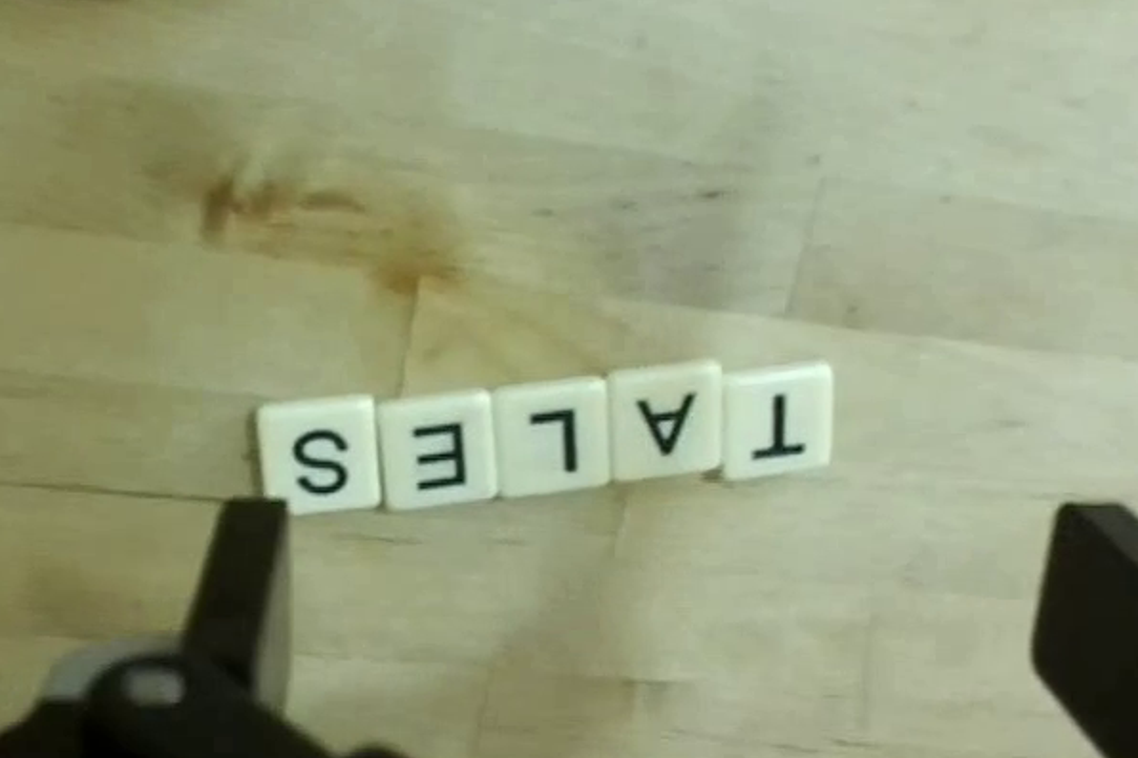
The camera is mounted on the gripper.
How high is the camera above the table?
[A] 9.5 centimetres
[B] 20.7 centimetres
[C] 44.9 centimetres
[B] 20.7 centimetres

